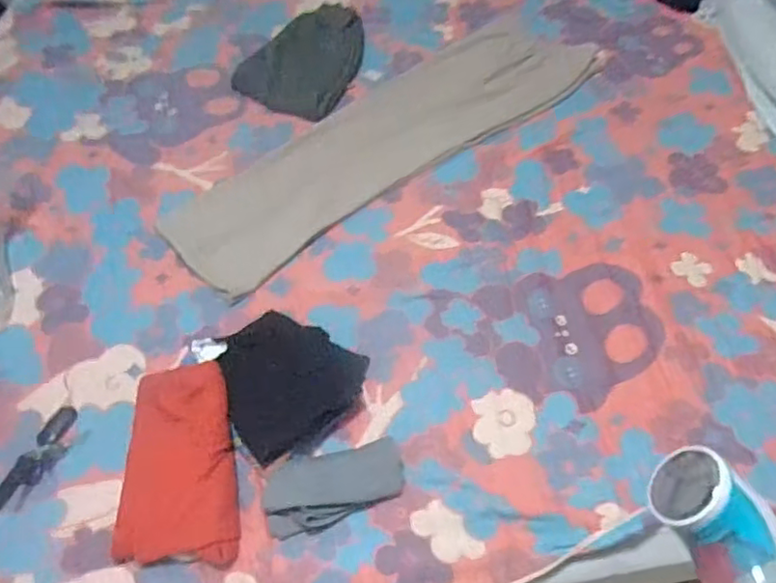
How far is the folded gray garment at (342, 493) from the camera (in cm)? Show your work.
Edge pixels: (262, 504), (403, 471)
Physical span ≈ 19.6 cm
Span in the image = √((403 - 262)² + (504 - 471)²) = 145 px
Focal length ≈ 610 px
Depth = focal length · physical span / span in the image = 610 · 19.6 / 145 = 82.5 cm
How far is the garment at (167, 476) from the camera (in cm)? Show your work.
Edge pixels: (178, 366), (175, 557)
Physical span ≈ 25.6 cm
Span in the image = √((178 - 175)² + (557 - 366)²) = 191 px
Depth = focal length · physical span / span in the image = 610 · 25.6 / 191 = 81.8 cm
